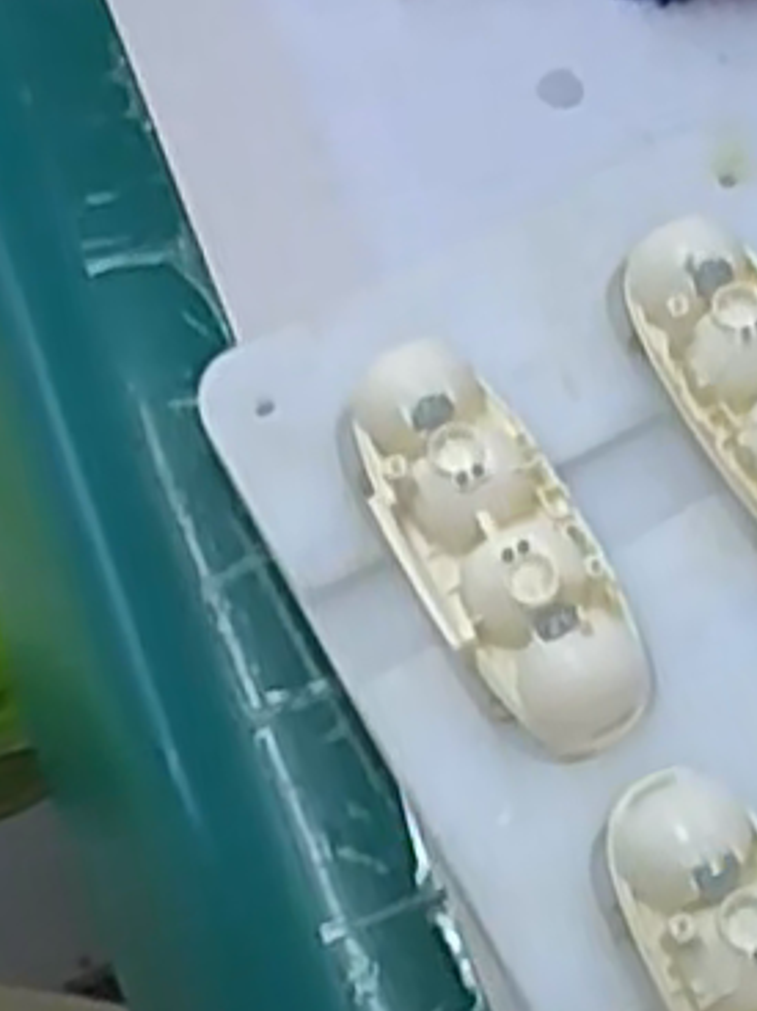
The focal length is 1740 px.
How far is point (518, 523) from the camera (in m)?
0.234
